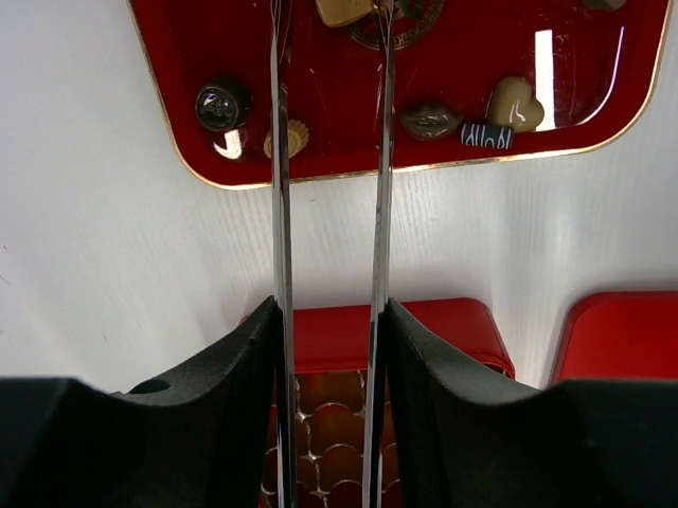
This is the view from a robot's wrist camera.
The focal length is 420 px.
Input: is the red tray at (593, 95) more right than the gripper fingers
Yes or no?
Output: Yes.
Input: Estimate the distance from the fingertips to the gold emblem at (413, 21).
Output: Around 15 centimetres.
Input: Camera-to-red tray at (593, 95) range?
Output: Around 21 centimetres.
